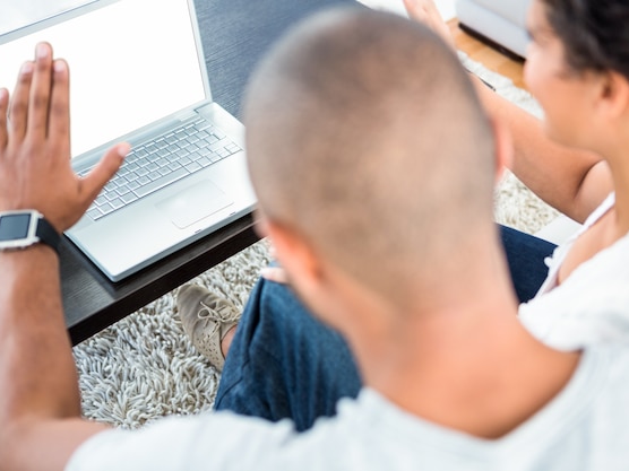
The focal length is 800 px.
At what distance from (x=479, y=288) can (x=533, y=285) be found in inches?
22.7

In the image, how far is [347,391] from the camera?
3.16ft

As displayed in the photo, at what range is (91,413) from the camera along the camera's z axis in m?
1.59

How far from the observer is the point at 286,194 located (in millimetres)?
628

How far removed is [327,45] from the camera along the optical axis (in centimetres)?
63

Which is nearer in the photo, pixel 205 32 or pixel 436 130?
pixel 436 130

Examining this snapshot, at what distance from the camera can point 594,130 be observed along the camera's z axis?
860mm

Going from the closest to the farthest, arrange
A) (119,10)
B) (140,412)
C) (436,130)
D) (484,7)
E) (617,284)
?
(436,130) < (617,284) < (119,10) < (140,412) < (484,7)

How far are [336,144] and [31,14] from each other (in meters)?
2.48

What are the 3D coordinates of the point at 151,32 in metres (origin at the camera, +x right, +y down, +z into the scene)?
(-0.27, -0.34, 1.34)

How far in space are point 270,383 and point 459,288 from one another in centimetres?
55

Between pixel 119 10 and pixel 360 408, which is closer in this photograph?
pixel 360 408

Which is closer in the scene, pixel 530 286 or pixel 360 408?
pixel 360 408

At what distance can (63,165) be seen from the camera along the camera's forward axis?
1.01 metres

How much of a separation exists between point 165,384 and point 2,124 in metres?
0.79

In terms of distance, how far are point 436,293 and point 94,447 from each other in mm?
363

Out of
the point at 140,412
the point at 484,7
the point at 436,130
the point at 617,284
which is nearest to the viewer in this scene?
the point at 436,130

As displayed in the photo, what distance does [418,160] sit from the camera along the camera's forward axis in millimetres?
601

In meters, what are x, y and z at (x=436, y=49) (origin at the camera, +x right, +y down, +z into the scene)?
(0.10, -0.15, 0.65)

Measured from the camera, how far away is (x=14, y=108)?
989mm

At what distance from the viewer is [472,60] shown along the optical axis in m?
2.52

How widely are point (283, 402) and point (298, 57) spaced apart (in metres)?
0.63

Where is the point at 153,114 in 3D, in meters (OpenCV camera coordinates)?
(-0.28, -0.21, 1.41)
